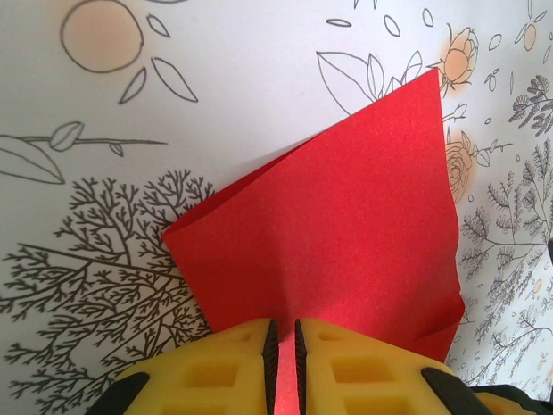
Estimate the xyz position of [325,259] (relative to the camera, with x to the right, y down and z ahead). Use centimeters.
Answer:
(1.4, 1.5, 9.8)

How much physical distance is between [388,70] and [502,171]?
87mm

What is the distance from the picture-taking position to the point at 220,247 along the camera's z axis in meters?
0.078

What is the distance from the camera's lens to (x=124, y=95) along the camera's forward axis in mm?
61

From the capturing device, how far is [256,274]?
85mm

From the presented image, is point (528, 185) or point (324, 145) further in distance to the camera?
point (528, 185)

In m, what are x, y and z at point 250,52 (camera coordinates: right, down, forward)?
(-0.005, -0.032, 0.072)

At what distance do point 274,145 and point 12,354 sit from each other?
0.211 feet

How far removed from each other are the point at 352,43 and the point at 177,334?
0.081 m

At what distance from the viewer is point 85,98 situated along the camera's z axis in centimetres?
5.8

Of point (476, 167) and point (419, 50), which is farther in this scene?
point (476, 167)

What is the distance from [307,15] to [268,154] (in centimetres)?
3.2

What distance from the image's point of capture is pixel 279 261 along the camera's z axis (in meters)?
0.088

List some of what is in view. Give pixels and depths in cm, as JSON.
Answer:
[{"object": "paper", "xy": [347, 222], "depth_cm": 9.9}]

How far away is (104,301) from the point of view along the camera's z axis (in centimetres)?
6.8

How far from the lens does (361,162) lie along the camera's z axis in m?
0.097

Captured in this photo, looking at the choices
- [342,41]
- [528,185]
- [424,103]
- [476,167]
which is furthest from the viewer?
[528,185]

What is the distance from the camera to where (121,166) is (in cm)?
6.4
